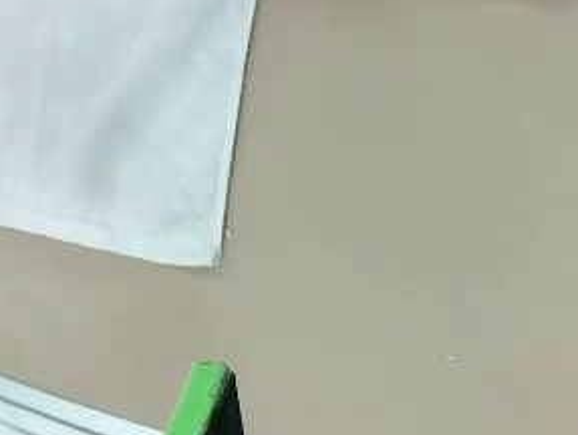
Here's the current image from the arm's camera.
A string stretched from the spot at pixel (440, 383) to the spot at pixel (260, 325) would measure 12 centimeters.
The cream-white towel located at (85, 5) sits 51 centimeters from the camera.
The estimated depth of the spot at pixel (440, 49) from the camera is 43 centimeters.
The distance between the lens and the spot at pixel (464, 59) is 43 centimeters.
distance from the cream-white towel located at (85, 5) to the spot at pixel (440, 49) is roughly 26 centimeters
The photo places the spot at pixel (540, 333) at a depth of 43 centimeters.
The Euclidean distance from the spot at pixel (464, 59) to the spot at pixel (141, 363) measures 31 centimeters.
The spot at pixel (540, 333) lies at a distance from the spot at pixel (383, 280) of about 10 centimeters.
